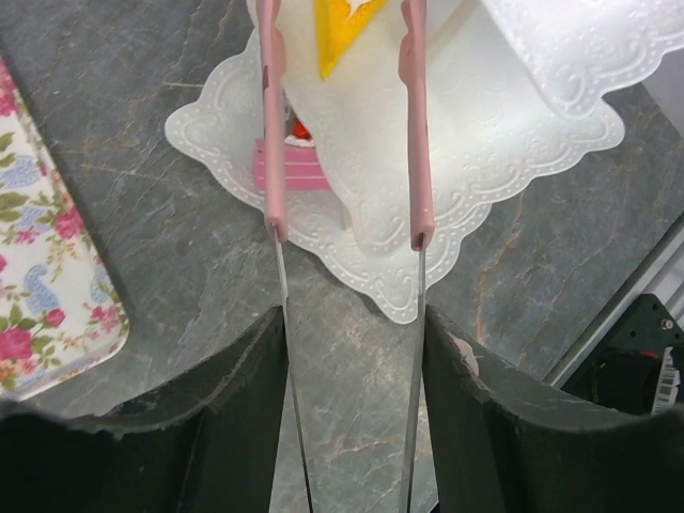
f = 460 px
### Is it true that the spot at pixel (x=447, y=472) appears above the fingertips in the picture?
No.

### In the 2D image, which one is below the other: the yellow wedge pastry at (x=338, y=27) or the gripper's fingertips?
The gripper's fingertips.

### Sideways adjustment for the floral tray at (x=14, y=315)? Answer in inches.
Left 9.4in.

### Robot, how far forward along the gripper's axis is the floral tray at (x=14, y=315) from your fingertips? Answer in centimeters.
9.3cm.

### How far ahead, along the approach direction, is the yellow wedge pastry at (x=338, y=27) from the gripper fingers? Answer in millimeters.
166mm.

